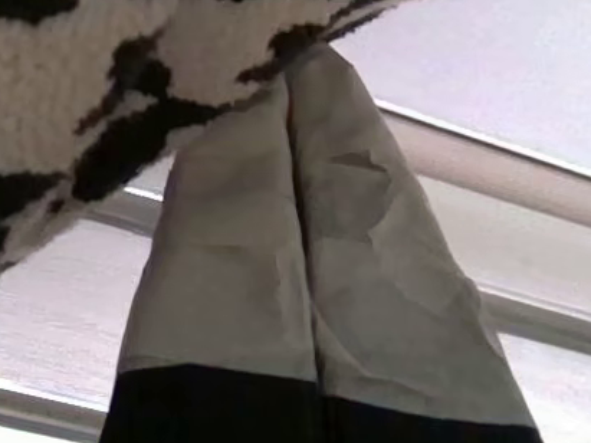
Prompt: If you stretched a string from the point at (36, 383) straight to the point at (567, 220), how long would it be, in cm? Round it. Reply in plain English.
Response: The point at (36, 383) and the point at (567, 220) sit about 10 cm from each other.

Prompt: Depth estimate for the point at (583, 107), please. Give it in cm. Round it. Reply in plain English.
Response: The point at (583, 107) appears at a camera distance of 18 cm.

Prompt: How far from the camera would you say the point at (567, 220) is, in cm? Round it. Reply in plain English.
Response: Measured from the camera, the point at (567, 220) is 18 cm away.

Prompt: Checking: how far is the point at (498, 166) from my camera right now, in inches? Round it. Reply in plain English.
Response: The point at (498, 166) lies at roughly 7 in from the camera.

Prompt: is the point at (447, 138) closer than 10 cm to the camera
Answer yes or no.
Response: no

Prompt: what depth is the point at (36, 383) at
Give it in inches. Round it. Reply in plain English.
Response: Seen from the camera, the point at (36, 383) lies at a depth of 7 in.

